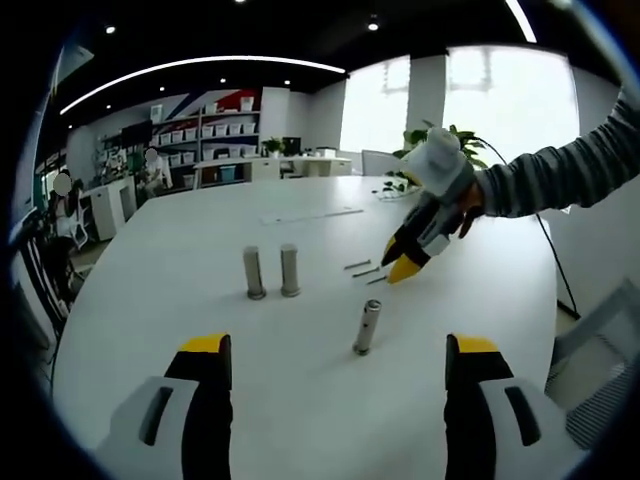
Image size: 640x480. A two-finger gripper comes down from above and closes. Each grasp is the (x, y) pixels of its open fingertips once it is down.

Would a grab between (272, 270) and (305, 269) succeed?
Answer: Yes

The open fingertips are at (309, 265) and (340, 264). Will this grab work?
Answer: No

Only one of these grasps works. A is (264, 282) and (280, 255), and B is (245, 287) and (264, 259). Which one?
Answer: B

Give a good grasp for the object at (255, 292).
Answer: [[236, 274], [269, 269]]

